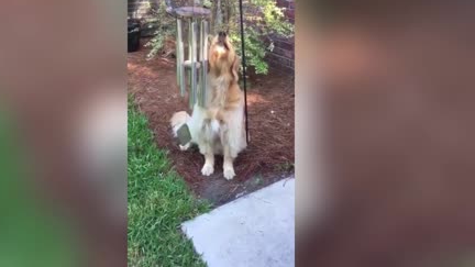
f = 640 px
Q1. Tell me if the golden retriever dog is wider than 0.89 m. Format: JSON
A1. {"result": false}

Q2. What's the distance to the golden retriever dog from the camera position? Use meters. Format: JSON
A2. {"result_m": 3.8}

